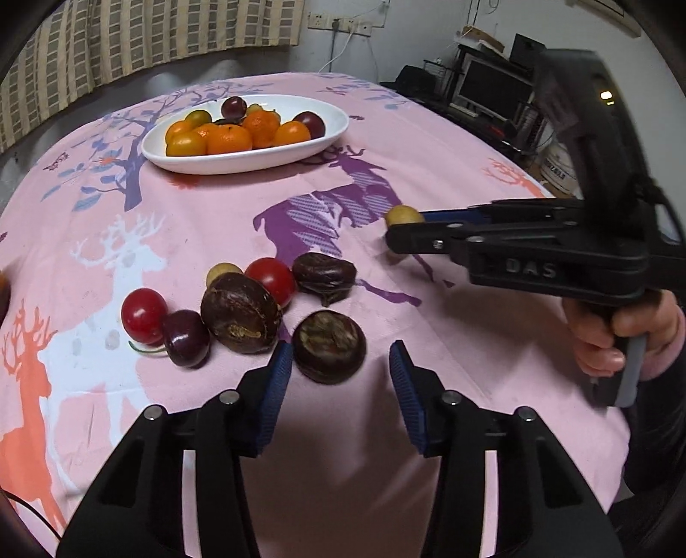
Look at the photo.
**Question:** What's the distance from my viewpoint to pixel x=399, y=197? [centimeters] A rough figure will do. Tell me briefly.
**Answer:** It's 23 centimeters away.

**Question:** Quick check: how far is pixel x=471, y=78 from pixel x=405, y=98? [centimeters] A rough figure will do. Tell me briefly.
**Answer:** Roughly 109 centimeters.

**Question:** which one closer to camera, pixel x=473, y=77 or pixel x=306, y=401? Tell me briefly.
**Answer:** Pixel x=306, y=401 is nearer the lens.

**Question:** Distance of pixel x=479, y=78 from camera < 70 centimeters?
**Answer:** no

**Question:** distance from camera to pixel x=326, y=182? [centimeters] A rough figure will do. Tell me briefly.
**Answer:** Maybe 23 centimeters.

